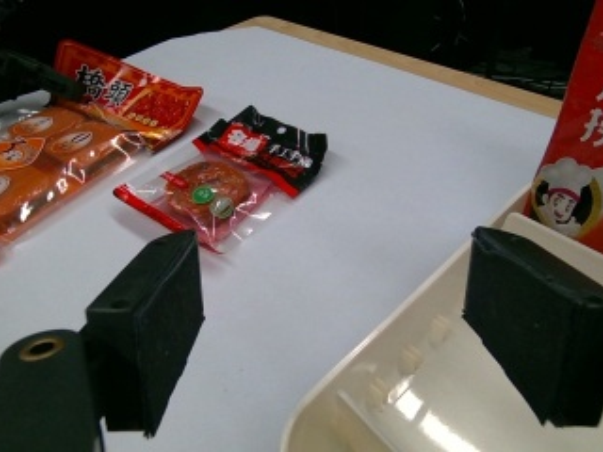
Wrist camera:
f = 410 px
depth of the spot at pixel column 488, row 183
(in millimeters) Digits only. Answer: 320
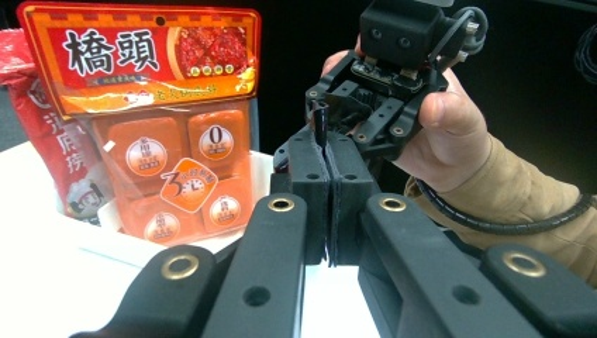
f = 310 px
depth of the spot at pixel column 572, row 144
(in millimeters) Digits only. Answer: 631
